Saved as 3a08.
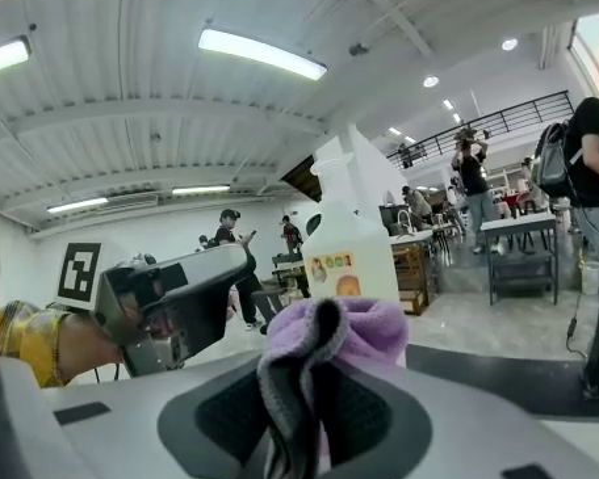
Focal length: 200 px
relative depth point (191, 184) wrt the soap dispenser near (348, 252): 3.55 metres
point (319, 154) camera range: 3.55 metres
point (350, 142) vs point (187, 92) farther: point (350, 142)
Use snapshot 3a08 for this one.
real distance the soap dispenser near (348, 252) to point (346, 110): 3.15 metres
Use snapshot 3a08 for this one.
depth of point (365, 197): 2.68 metres
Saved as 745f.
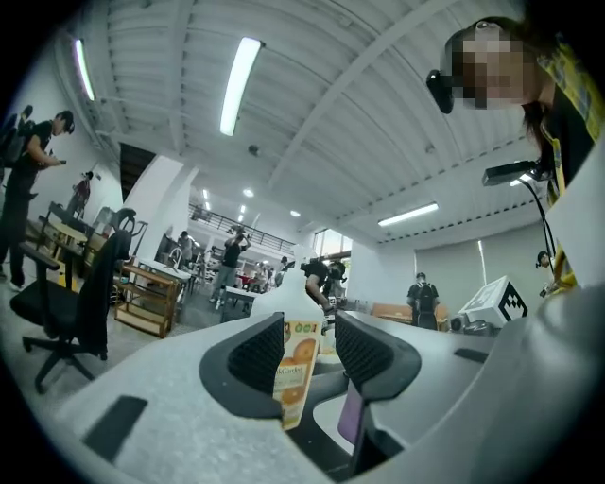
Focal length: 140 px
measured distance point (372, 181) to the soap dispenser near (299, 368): 2.61 metres
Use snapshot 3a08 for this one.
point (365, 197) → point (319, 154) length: 1.43 metres
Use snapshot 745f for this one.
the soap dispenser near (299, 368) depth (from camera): 0.16 metres
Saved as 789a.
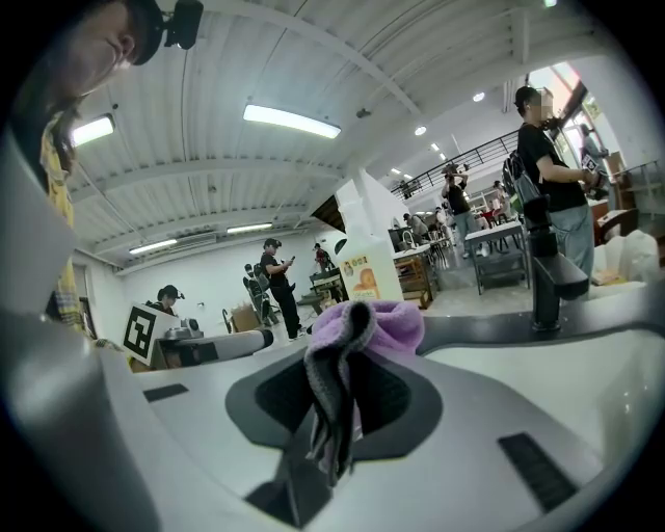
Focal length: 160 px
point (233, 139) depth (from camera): 1.47 metres
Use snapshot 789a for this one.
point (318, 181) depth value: 3.28 metres
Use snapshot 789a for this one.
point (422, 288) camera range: 2.09 metres
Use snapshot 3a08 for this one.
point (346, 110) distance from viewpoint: 2.64 metres
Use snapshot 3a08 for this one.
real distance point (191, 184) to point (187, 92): 2.30 metres
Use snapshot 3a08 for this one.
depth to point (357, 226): 0.23 metres
